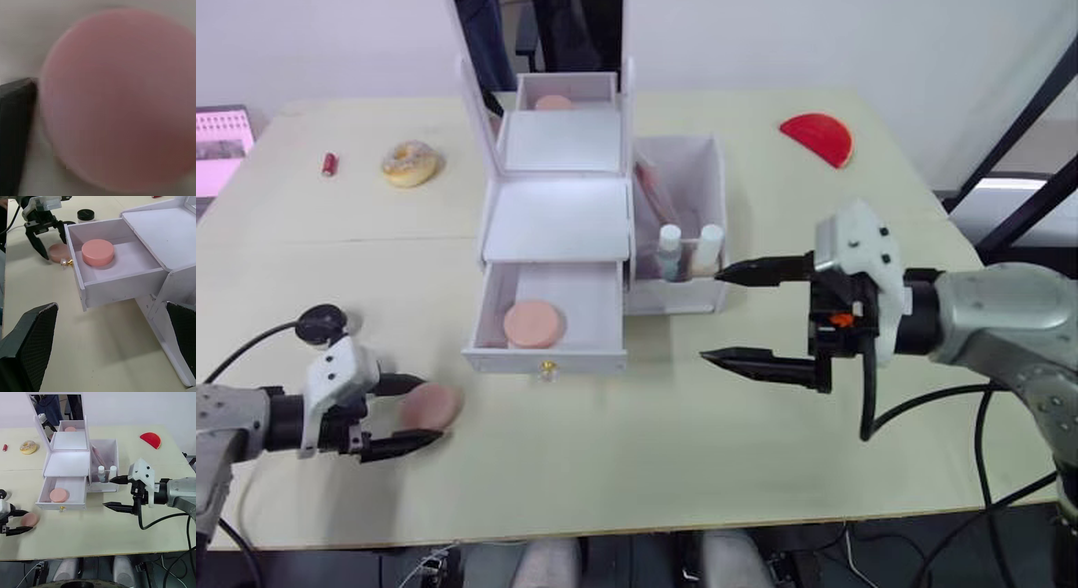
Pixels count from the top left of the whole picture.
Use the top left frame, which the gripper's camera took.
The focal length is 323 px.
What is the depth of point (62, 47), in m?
0.09
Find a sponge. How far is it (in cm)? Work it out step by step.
Position in the image: (130, 98)
Endpoints: (82, 19), (178, 179)
Apparent span = sqrt((178 - 82)^2 + (179 - 19)^2) = 187 px
Actual span ≈ 4.9 cm
Distance from the camera = focal length * actual span / apparent span = 323 * 4.9 / 187 = 8.5 cm
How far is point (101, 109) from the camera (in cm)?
8.2
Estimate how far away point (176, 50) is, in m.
0.09
